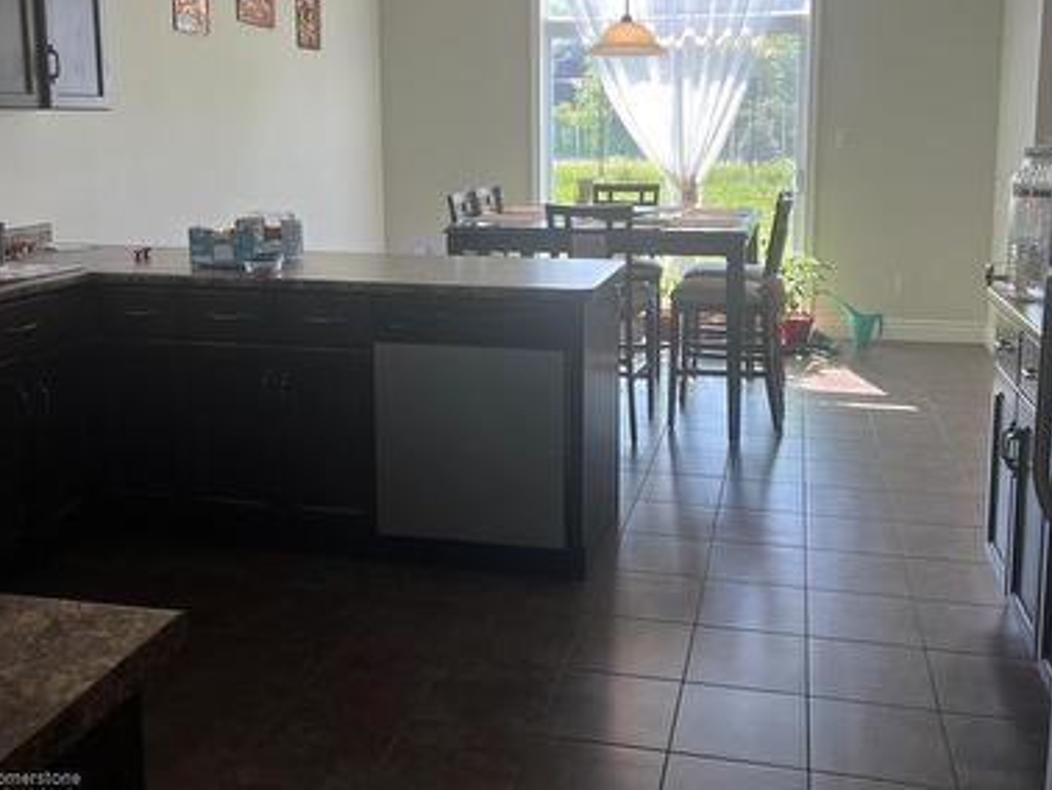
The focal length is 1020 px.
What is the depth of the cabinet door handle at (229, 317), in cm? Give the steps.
Edges: (211, 317), (252, 318)
True size: about 12.2 cm
Size in pixels = sqrt((252 - 211)^2 + (318 - 317)^2) = 41 px
Distance from the camera = focal length * true size / size in pixels = 1020 * 12.2 / 41 = 303.5 cm
